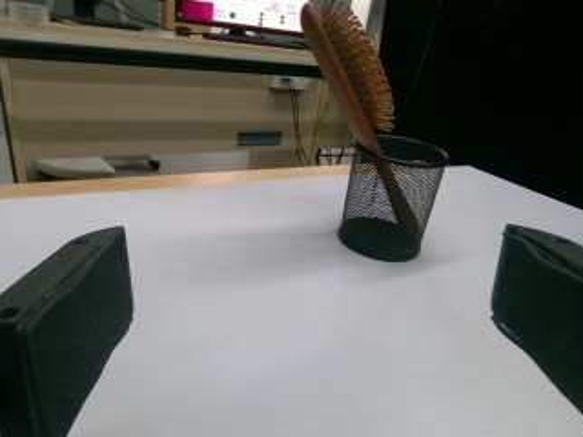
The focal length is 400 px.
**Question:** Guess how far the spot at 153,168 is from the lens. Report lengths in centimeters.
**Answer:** 217.8

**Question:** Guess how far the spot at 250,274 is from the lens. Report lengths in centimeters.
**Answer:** 31.9

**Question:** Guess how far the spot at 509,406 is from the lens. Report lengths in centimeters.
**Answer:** 23.4

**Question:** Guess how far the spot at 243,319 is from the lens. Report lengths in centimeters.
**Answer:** 26.6

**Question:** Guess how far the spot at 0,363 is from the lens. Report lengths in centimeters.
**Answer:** 5.6

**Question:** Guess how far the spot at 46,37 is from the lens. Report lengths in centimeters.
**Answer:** 111.5

